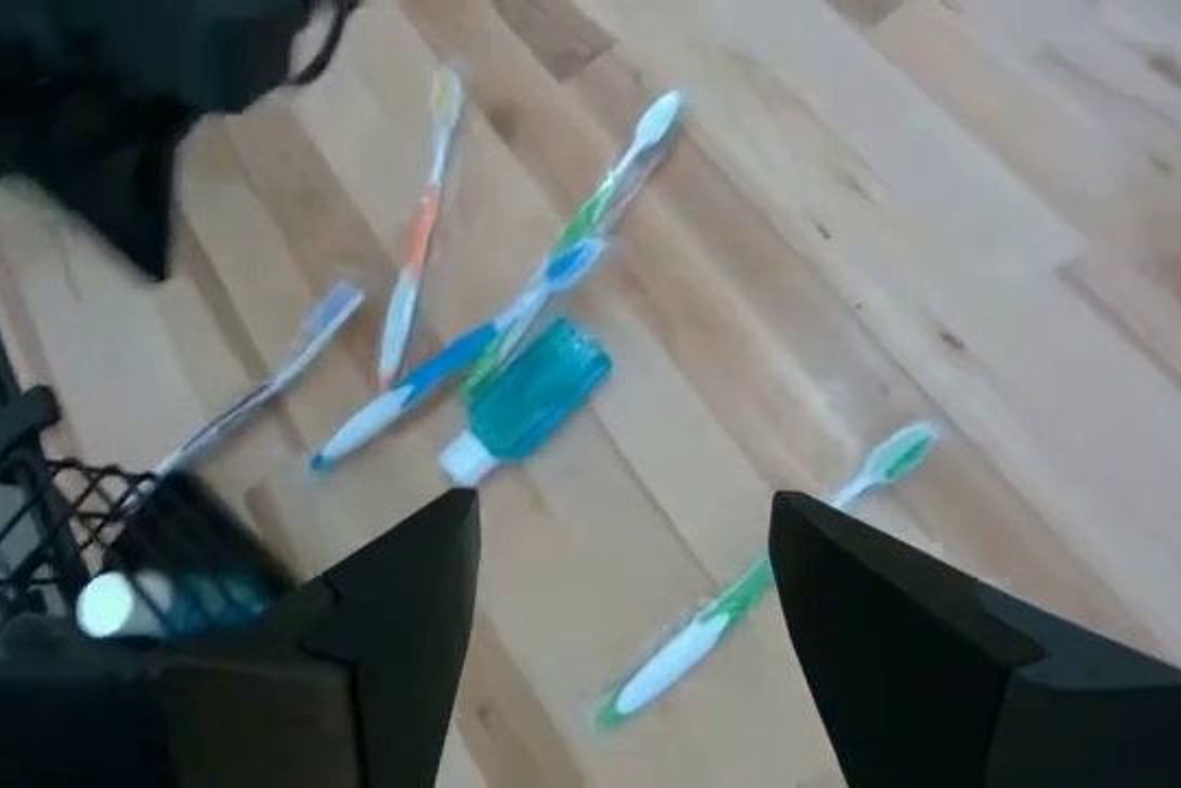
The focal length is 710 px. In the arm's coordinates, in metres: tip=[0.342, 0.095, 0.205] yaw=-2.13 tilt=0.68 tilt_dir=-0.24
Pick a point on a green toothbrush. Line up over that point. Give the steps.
Green toothbrush: pixel (755, 589)
Going straight down, the gripper lands at: (705, 571)
Error right in the picture ≈ 0.021 m
Error up in the picture ≈ -0.008 m
Picture right, in the arm's axes = (cos(yaw), sin(yaw)) = (cos(-2.13), sin(-2.13)) = (-0.531, -0.848)
Picture up, in the arm's axes = (-sin(yaw), cos(yaw)) = (0.848, -0.531)
Move = error right * picture right + error up * picture up = 0.021 * (-0.531, -0.848) + (-0.008) * (0.848, -0.531) = (-0.018, -0.014) m
New position = tip + move = (0.342, 0.095) + (-0.018, -0.014) = (0.324, 0.081) m
Length of the move = sqrt((-0.018)^2 + (-0.014)^2) = 0.023 m
Lined up already (within 0.02 m)? 0.023 >= 0.02, so no
